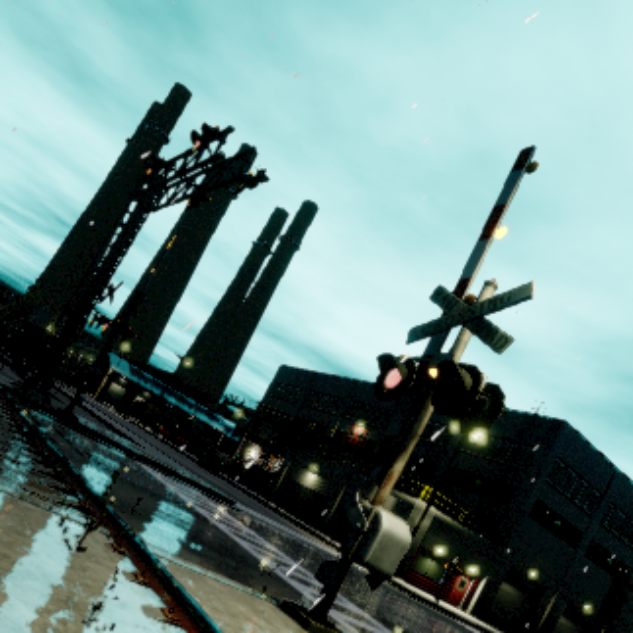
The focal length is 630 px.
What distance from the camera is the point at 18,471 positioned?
7.83 m

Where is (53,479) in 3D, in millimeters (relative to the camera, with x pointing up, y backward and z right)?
(-2371, -8603, -3786)

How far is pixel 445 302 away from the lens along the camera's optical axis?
9195mm

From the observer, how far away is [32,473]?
27.0ft

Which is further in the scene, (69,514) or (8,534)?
(69,514)

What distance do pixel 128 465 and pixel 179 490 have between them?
1.88m

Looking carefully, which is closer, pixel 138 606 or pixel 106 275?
pixel 138 606

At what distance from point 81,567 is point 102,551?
2.98 feet

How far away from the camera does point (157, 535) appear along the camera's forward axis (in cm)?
969

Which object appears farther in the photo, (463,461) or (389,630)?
(463,461)

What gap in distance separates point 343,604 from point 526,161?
9.82 m

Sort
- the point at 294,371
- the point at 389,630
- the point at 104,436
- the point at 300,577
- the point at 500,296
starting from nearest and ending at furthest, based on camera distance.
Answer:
1. the point at 500,296
2. the point at 389,630
3. the point at 300,577
4. the point at 104,436
5. the point at 294,371

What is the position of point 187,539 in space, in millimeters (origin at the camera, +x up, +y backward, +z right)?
(-4124, -10848, -2370)

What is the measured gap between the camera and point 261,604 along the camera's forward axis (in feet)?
23.8

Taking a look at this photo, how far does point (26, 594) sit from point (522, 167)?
8799 mm

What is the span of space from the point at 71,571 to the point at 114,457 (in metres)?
15.2

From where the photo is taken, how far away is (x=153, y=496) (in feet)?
47.6

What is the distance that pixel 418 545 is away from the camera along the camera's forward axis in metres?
36.9

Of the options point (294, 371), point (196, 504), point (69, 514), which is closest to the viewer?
point (69, 514)

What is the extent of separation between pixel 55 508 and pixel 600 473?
4774 cm

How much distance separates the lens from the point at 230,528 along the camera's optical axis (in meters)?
16.7

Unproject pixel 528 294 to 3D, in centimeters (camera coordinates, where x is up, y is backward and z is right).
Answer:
(18, -802, 260)

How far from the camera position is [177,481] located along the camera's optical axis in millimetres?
22770
